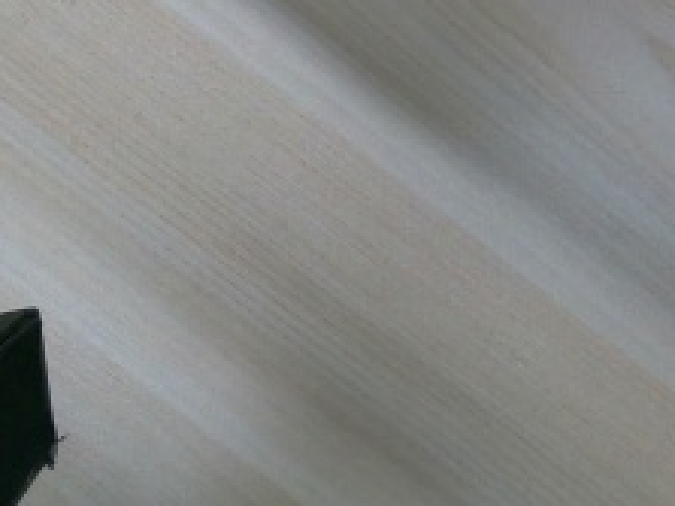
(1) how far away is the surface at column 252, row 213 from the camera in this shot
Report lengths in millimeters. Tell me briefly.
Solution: About 167 mm.
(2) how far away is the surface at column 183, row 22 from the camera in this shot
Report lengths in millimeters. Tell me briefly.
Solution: About 170 mm.
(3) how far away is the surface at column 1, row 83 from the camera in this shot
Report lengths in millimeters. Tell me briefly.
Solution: About 167 mm.
